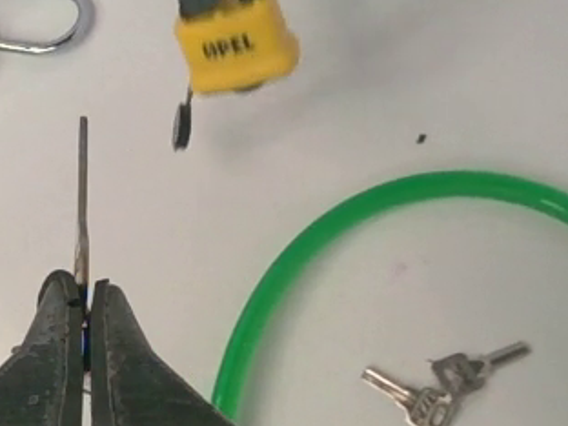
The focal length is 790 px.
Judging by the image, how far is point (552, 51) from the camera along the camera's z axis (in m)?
0.43

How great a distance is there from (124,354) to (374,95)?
13.54 inches

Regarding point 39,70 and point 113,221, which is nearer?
point 113,221

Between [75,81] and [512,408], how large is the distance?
0.28 m

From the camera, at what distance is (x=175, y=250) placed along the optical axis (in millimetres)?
403

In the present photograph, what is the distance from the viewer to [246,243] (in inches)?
15.85

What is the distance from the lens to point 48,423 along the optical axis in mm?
79

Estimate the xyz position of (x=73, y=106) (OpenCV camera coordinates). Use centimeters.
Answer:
(-12.1, -6.2, 44.1)

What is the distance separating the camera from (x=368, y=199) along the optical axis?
0.40 m

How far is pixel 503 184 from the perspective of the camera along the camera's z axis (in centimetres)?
39.9

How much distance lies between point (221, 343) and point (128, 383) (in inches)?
11.54

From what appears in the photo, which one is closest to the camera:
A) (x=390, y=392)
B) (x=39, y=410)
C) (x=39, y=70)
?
(x=39, y=410)

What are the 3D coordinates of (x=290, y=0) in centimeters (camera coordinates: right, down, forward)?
(0.1, -12.1, 45.9)

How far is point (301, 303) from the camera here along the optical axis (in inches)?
15.32

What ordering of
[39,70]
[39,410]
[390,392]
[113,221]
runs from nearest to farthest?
[39,410]
[390,392]
[113,221]
[39,70]

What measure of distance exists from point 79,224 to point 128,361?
0.31m

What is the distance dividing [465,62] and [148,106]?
0.548ft

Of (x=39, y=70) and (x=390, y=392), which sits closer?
(x=390, y=392)

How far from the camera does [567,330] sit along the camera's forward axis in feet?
1.25

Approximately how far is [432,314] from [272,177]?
0.334 ft

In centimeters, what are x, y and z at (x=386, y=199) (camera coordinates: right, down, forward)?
(4.6, -0.7, 39.8)

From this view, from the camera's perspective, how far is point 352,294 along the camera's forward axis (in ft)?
1.28

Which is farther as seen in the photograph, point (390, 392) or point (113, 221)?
point (113, 221)
